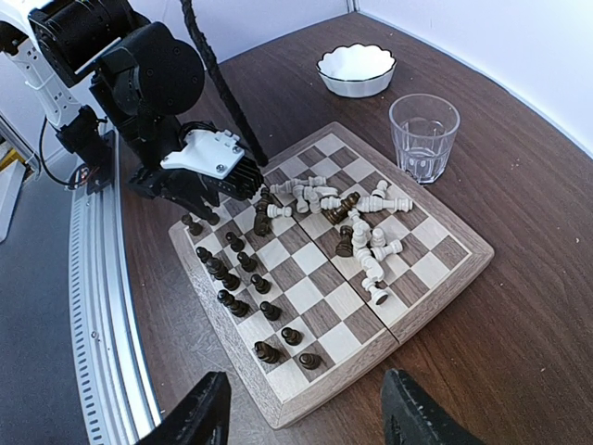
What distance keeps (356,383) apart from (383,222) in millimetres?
172

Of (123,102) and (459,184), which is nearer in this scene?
(123,102)

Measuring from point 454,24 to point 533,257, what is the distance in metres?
0.50

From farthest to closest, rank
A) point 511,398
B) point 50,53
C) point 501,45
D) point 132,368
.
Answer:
point 501,45 > point 132,368 > point 511,398 > point 50,53

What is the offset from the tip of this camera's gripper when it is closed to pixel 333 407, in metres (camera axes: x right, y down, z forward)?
(0.029, 0.127, 0.175)

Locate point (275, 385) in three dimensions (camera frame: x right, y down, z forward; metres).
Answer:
(-0.024, 0.155, 0.267)

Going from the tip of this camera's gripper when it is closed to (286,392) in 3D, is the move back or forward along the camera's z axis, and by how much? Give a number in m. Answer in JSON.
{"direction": "forward", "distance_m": 0.169}

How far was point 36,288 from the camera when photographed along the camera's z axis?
0.43 metres

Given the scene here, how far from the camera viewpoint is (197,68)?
20.7 centimetres

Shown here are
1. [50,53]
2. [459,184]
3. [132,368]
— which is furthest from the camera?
[459,184]

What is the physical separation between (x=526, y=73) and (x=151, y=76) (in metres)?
0.58

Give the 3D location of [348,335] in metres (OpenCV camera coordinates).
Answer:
(0.045, 0.108, 0.280)

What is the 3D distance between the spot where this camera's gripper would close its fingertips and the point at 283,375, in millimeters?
203

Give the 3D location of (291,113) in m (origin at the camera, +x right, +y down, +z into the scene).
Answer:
(-0.017, -0.182, 0.519)

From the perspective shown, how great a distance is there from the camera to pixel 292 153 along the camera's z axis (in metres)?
0.43

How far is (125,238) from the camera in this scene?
445 millimetres

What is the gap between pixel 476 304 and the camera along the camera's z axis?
289 millimetres

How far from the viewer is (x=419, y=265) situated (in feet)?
0.99

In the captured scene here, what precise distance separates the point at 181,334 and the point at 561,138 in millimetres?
624

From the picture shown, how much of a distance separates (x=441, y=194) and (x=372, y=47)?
0.33 m

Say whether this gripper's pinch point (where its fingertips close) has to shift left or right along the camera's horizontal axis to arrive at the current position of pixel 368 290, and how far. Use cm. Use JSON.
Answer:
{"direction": "right", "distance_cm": 6.3}

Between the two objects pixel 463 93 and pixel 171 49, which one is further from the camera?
pixel 463 93

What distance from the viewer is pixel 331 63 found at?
1.770 ft

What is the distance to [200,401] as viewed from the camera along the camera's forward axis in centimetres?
7.2

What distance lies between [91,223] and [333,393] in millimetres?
488

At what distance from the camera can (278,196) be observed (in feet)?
1.27

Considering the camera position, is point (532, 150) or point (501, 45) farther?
point (501, 45)
